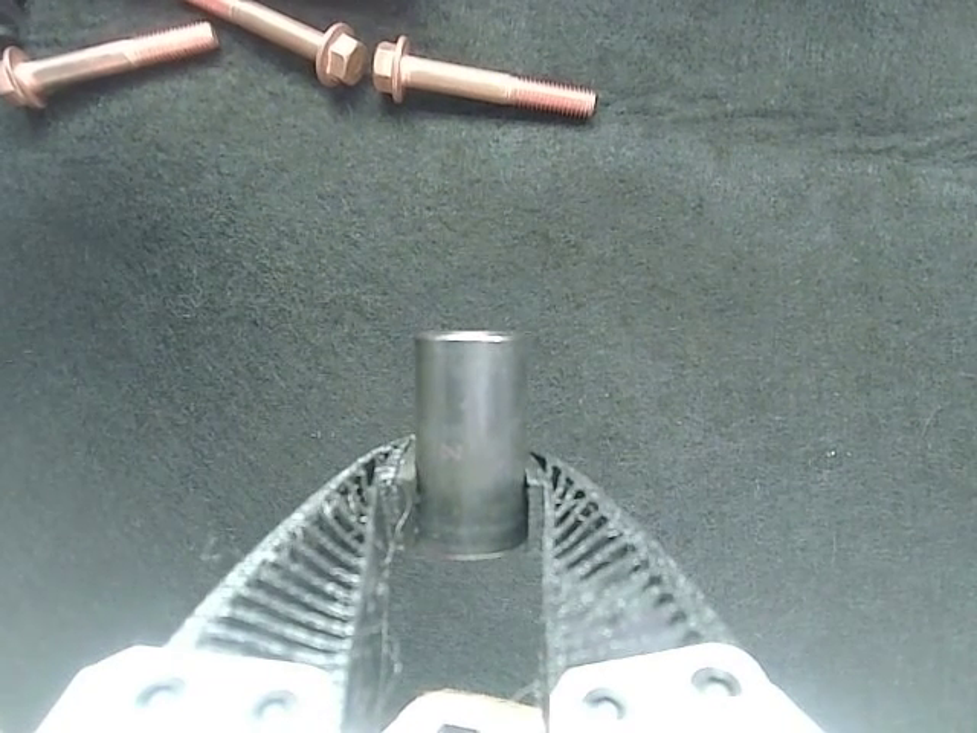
Any idea how wide the dark cylindrical sleeve near (469, 399) is? A rough figure will do. Tell me briefly.
Answer:
About 0.02 metres across.
What's the biggest dimension of the dark cylindrical sleeve near (469, 399)? A rough figure will do. Tell me briefly.
Answer:
Around 0.04 metres long.
Along the viewing direction, how far away is the dark cylindrical sleeve near (469, 399)? A rough figure will do. Tell me briefly.
Answer:
Depth: 0.11 metres.
